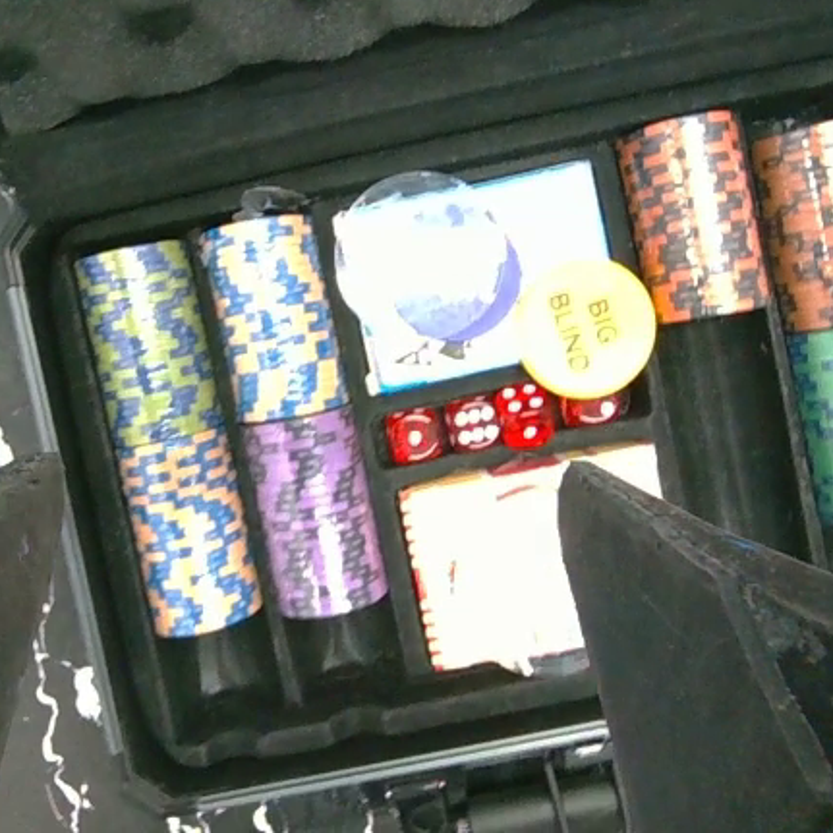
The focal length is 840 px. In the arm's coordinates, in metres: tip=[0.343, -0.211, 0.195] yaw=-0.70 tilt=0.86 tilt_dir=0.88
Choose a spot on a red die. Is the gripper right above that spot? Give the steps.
Red die: at (410, 426)
Where the gripper would land: (319, 425)
Offset right in the picture ≈ 0.032 m
Offset up in the picture ≈ -0.002 m
Picture right, in the arm's axes = (cos(yaw), sin(yaw)) = (cos(-0.70), sin(-0.70)) = (0.765, -0.644)
Picture up, in the arm's axes = (-sin(yaw), cos(yaw)) = (0.644, 0.765)
Move = offset right * picture right + offset up * picture up = 0.032 * (0.765, -0.644) + (-0.002) * (0.644, 0.765) = (0.023, -0.022) m
Goal = tip + move = (0.343, -0.211) + (0.023, -0.022) = (0.366, -0.233) m
Length of the move = sqrt(0.023^2 + (-0.022)^2) = 0.032 m
Lined up (within 0.02 m)? 0.032 >= 0.02, so no
